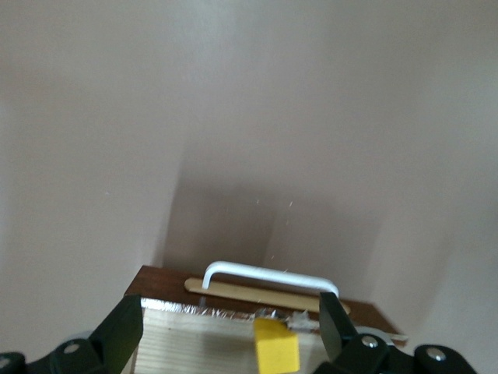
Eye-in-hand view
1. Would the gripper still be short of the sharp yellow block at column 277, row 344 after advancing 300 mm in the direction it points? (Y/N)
N
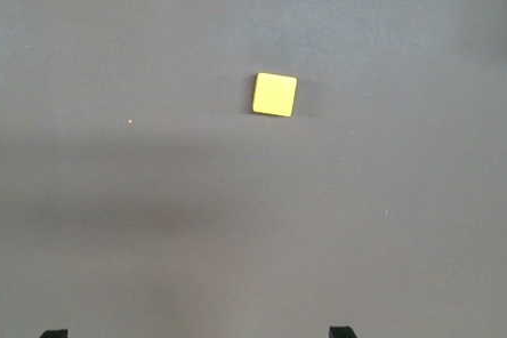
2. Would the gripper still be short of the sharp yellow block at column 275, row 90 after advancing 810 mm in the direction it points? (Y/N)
N
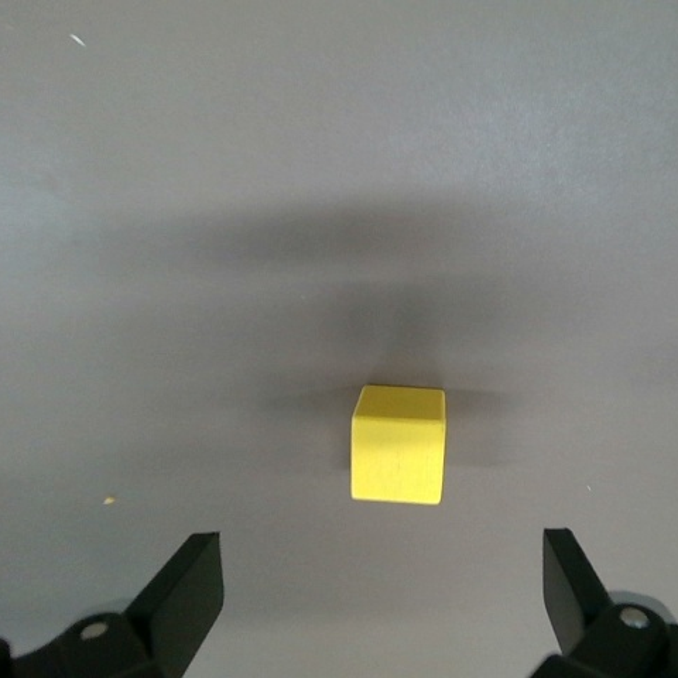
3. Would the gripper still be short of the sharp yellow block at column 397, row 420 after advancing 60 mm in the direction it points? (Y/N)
Y
